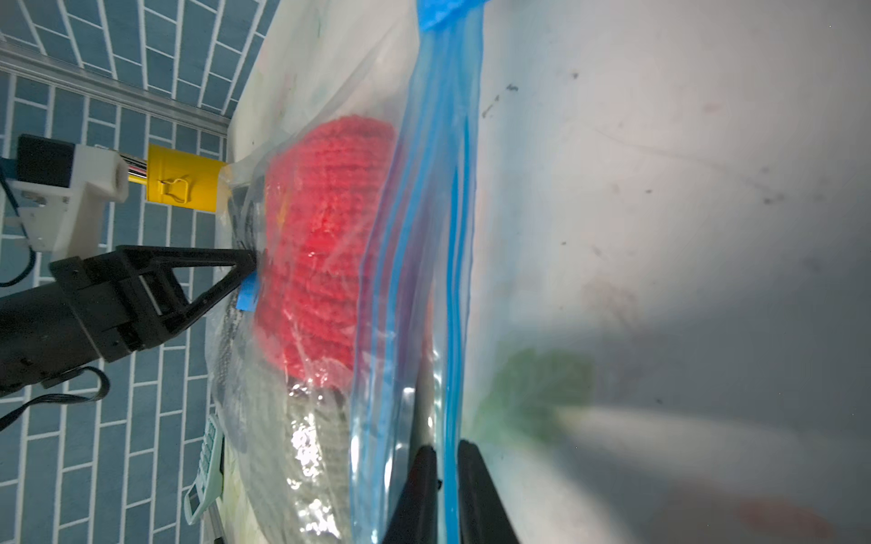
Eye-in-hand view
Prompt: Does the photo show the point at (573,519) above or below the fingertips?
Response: Below

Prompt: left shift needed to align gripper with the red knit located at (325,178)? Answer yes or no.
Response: Yes

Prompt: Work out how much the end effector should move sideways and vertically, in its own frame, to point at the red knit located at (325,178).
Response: 52 millimetres left, then 64 millimetres up

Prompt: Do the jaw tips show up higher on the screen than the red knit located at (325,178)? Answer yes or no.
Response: No

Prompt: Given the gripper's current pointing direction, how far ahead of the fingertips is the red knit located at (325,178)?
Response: Approx. 81 millimetres

